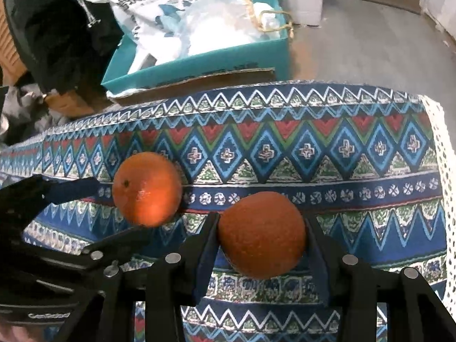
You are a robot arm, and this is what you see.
### Can I get the width of the large orange seen at column 260, row 232?
42 mm

### nearer the camera? the large orange seen at column 260, row 232 or the small orange seen at column 147, row 190
the large orange

